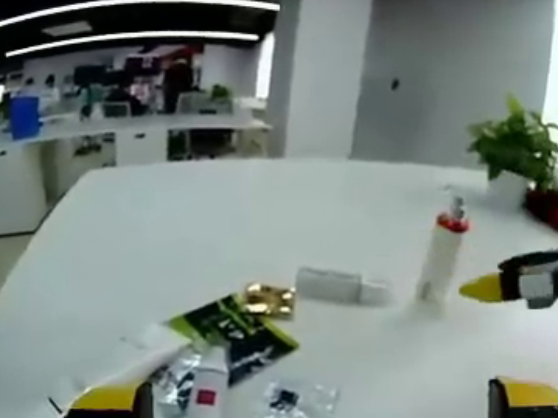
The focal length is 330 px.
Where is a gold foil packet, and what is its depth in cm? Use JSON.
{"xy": [265, 300], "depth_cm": 40.3}
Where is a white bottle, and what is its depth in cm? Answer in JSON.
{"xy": [451, 222], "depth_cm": 36.6}
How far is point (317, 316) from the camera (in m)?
0.392
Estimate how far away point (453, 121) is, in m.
2.546
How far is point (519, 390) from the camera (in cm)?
8.2
